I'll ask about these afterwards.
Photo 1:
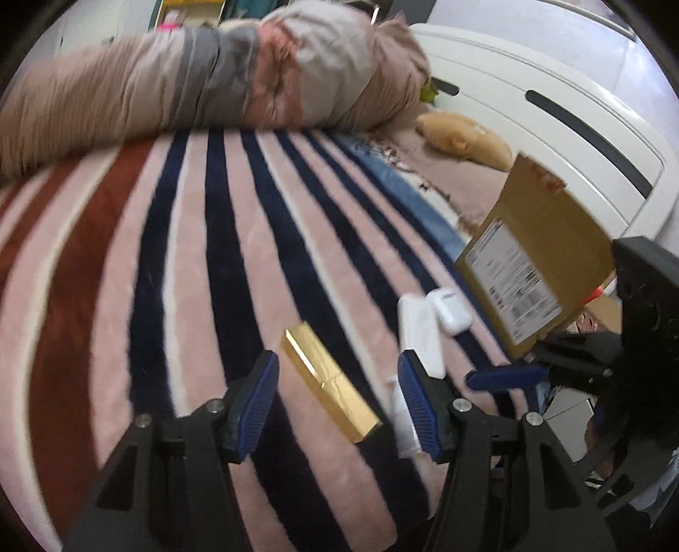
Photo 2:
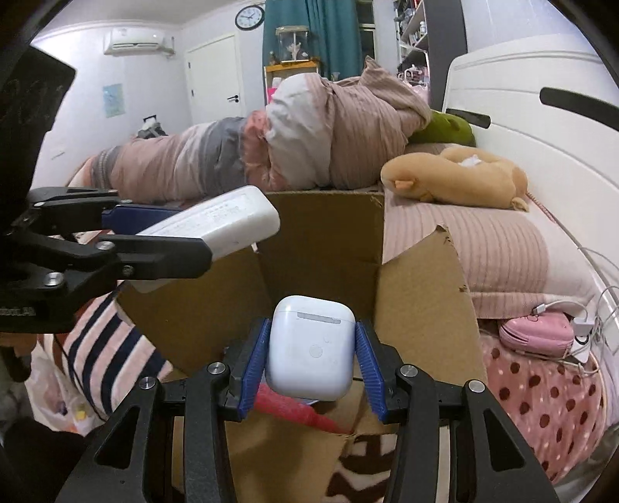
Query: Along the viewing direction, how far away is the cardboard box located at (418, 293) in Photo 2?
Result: Close to 14.3 cm.
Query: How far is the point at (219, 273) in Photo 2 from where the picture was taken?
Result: The depth is 20.6 cm.
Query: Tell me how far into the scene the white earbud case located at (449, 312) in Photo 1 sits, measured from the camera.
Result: It's 23.8 cm away.
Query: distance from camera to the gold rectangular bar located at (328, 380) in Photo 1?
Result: 15.8 cm, roughly.
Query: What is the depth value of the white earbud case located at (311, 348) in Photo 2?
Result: Depth: 10.1 cm.
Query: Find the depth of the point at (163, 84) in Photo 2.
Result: I'd estimate 204.1 cm.
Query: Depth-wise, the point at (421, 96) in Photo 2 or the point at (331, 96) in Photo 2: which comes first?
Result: The point at (331, 96) in Photo 2 sits closer.
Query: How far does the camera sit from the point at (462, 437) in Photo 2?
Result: I'd estimate 4.6 cm.
